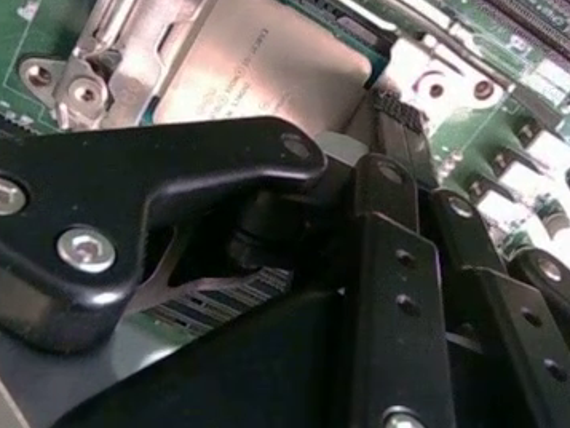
<question>How much distance separates the camera from the spot at pixel x=513, y=67?
1) 88 millimeters 2) 149 millimeters</question>
<answer>2</answer>
<question>How much distance separates the camera from the spot at pixel x=217, y=69?
1) 92 millimeters 2) 145 millimeters 3) 37 millimeters 4) 58 millimeters</question>
<answer>2</answer>
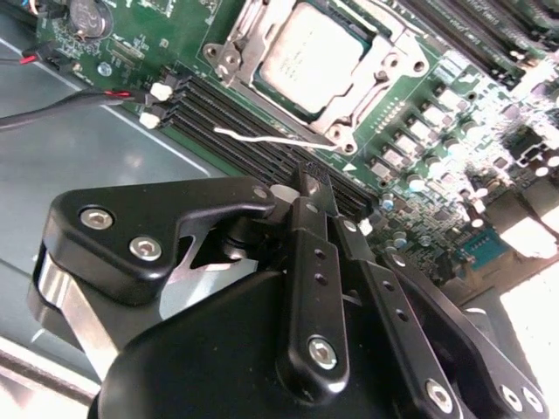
<question>How much distance separates the camera from the thin pale rod at x=272, y=138?
1) 101 millimeters 2) 24 millimeters 3) 206 millimeters 4) 50 millimeters</question>
<answer>3</answer>
<question>How much distance separates the camera from the spot at pixel x=127, y=31?
1) 326 millimeters 2) 192 millimeters 3) 67 millimeters 4) 113 millimeters</question>
<answer>2</answer>
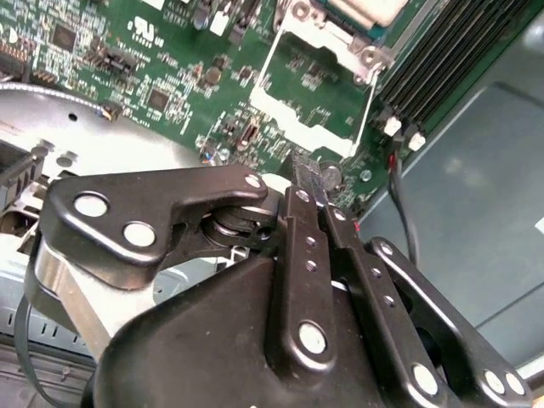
<question>How much distance separates the camera from the raised cpu cover at x=280, y=110?
1) 163 millimeters 2) 50 millimeters 3) 28 millimeters 4) 90 millimeters</question>
<answer>1</answer>
<question>How much distance separates the camera from the spot at pixel x=439, y=238?
1) 722 millimeters 2) 1436 millimeters 3) 363 millimeters 4) 183 millimeters</question>
<answer>4</answer>
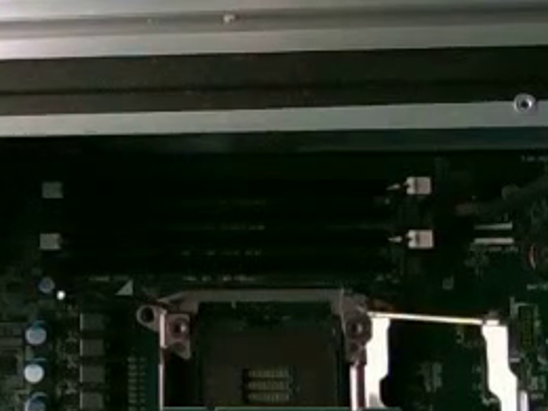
<question>How much distance separates the camera from the spot at pixel x=473, y=13?
1) 800 millimeters 2) 1730 millimeters 3) 370 millimeters 4) 171 millimeters</question>
<answer>3</answer>
<question>How much distance separates the camera from the socket at x=462, y=399?
1) 562 millimeters 2) 342 millimeters</question>
<answer>2</answer>
